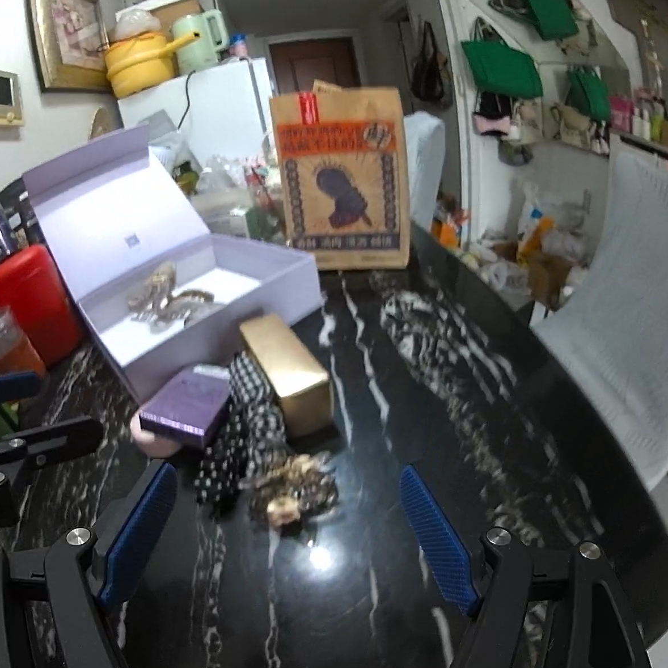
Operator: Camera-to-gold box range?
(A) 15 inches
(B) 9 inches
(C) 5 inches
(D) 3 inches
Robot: B
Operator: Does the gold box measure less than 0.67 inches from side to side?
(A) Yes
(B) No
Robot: B
